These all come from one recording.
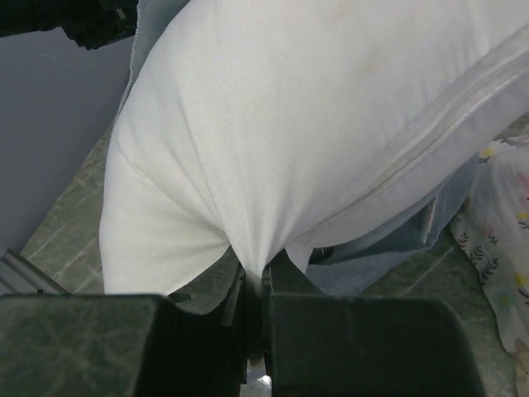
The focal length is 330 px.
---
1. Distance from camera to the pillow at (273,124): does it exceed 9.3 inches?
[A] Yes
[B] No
B
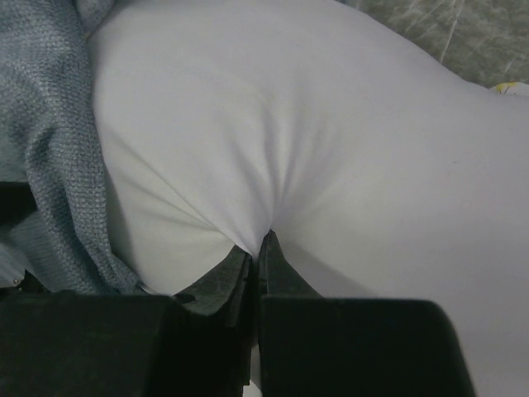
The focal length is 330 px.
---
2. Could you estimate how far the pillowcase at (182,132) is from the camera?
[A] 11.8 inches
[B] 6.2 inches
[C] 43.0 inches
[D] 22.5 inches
B
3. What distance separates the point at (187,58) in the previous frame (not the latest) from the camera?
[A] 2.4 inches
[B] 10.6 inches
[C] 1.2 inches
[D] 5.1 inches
D
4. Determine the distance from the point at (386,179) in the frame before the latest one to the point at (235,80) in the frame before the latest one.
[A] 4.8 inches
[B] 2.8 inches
B
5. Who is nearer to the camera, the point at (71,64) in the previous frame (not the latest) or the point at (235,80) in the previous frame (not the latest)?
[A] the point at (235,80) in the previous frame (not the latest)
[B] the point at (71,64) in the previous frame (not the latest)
A
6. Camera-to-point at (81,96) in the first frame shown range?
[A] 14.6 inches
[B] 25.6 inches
B
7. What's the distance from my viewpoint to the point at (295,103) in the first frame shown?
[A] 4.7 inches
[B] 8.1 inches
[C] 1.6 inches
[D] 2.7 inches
A
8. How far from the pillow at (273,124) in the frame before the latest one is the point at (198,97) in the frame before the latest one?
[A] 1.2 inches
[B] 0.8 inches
A
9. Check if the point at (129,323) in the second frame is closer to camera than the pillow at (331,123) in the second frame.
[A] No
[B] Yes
B
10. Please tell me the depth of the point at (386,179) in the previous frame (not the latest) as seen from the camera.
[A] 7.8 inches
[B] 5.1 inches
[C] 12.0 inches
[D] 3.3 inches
B
